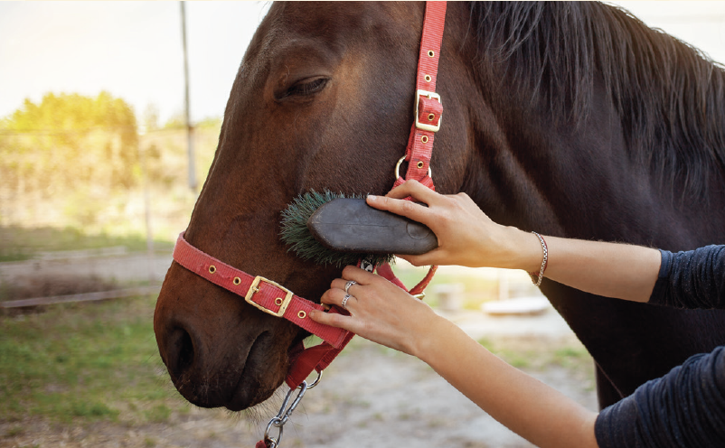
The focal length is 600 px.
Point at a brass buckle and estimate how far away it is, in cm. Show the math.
Pixel: (262, 308)
Edges: (249, 287), (288, 305)
Apparent size = sqrt((288 - 249)^2 + (305 - 287)^2) = 43 px
Real size: about 4.6 cm
Distance = focal length * real size / apparent size = 600 * 4.6 / 43 = 64.2 cm
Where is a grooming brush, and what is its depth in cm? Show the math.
Pixel: (349, 230)
Edges: (282, 221), (436, 243)
Apparent size = sqrt((436 - 282)^2 + (243 - 221)^2) = 156 px
Real size: about 15.8 cm
Distance = focal length * real size / apparent size = 600 * 15.8 / 156 = 60.8 cm
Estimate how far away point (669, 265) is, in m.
0.650
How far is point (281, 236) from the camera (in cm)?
66.4
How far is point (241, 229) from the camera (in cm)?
67.2
